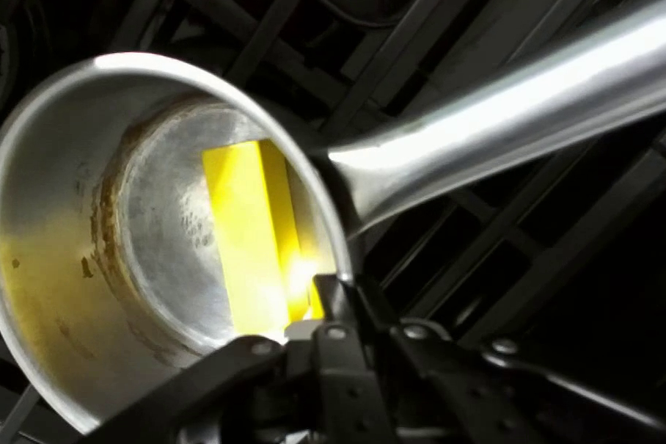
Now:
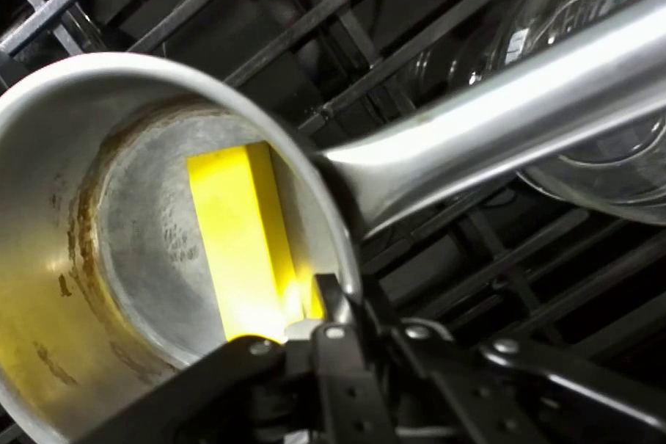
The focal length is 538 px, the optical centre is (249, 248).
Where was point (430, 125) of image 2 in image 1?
moved
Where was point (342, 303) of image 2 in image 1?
moved
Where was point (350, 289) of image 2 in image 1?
moved
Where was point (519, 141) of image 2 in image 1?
moved
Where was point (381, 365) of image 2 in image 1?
on the gripper
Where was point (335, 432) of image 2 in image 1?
on the gripper
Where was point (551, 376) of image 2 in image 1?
on the gripper
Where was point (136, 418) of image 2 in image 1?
on the gripper
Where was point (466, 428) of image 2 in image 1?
on the gripper
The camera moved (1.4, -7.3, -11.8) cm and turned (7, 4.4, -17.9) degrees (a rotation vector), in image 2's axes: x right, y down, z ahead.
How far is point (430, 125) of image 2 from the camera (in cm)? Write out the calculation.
Match in image 1: it moved, so can't triangulate
Depth ~ 16.0 cm
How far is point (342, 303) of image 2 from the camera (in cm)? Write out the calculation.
Match in image 1: it moved, so can't triangulate
Depth ~ 14.6 cm
